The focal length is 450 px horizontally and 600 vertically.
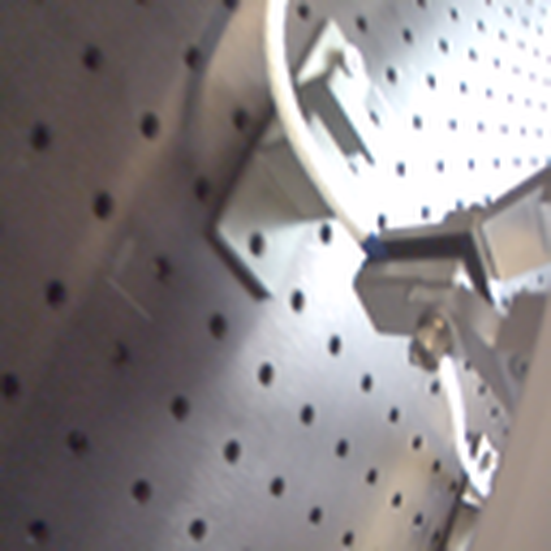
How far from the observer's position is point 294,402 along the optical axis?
17.0cm

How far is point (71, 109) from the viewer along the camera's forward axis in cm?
12.0

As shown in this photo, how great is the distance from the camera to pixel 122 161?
0.130m

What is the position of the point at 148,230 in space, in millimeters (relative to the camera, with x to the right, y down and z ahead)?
(-40, -11, 136)

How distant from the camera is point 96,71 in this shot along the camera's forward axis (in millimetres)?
124

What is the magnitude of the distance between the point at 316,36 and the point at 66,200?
109 mm

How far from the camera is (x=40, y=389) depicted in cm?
11.6

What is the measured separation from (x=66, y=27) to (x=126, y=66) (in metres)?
0.021

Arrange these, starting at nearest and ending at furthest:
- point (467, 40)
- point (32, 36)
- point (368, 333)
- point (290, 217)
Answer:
point (32, 36), point (290, 217), point (368, 333), point (467, 40)

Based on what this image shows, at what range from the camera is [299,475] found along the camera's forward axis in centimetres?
17.2

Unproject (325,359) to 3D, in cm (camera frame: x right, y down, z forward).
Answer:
(1.8, 2.4, 17.9)

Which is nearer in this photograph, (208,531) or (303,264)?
(208,531)

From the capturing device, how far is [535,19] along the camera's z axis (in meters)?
0.318

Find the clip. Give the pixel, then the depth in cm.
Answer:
(269, 195), 15.7 cm

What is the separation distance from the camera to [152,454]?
0.137 metres

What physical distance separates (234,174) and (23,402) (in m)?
0.088

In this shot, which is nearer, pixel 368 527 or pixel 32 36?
pixel 32 36

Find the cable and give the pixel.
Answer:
[290, 109]

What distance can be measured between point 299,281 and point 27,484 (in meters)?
0.108
